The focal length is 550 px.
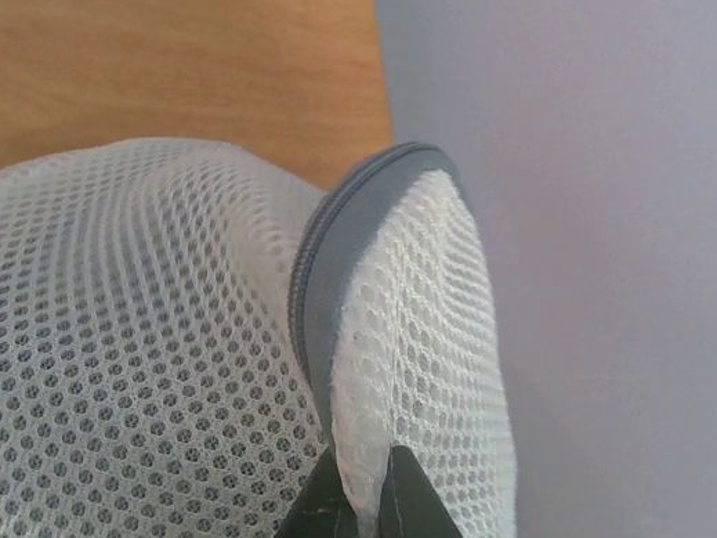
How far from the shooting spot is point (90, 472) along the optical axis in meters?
0.14

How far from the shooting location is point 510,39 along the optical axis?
278 millimetres

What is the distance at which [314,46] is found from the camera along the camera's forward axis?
27.0 centimetres

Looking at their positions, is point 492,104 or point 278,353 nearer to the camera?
point 278,353

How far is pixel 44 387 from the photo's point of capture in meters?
0.14

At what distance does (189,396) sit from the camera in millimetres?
149

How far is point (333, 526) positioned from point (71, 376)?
110 millimetres

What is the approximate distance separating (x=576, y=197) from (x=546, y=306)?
56mm

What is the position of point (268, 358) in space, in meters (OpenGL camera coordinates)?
(-0.025, -0.025, -0.148)

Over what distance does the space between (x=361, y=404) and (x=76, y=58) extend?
173 millimetres

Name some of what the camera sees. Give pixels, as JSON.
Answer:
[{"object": "grey zip band", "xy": [333, 252]}]

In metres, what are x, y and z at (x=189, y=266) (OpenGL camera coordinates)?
(-0.051, 0.001, -0.165)

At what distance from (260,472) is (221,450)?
0.01 metres

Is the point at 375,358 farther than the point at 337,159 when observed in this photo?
No

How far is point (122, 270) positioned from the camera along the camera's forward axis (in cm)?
16.3

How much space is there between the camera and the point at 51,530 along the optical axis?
0.433 ft

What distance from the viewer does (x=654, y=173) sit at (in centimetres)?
23.5

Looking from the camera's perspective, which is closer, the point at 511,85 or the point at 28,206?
the point at 28,206
